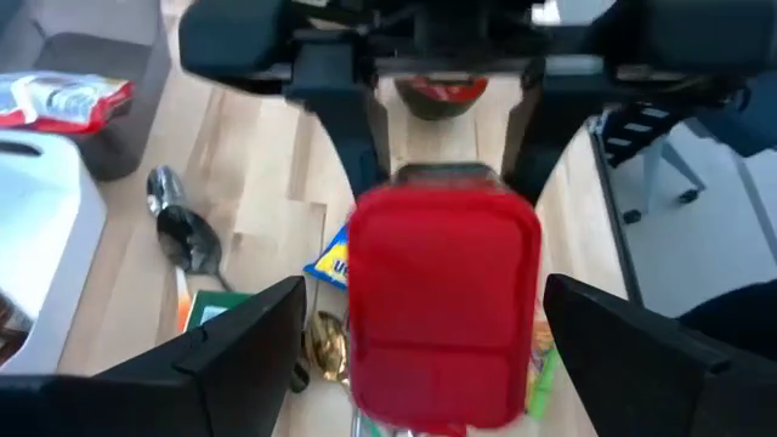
Does the spoon at pixel (182, 231) lie on the left-hand or right-hand side of the gripper?
=> left
In the direction the gripper is pointing, how far off is the spoon at pixel (182, 231)? Give it in mm. Roughly is fine.
=> around 226 millimetres
By how much, and which way, is the red lid at pixel (443, 302) off to the side of the gripper? Give it in mm. Roughly is fine.
=> right: 3 millimetres
